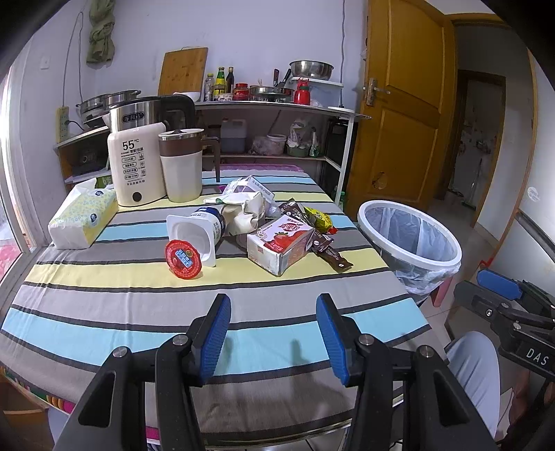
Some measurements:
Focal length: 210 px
<question>If this photo were flipped vertically, which side would the white trash bin at <417, 246> be on, left or right?</question>
<answer>right</answer>
<question>The white trash bin at <417, 246> would linger in the frame longest under a pan in which direction, right or left?</question>
<answer>right</answer>
<question>If you push the kettle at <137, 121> toward the centre of the photo, on which side of it are you, right or left?</question>
<answer>left</answer>
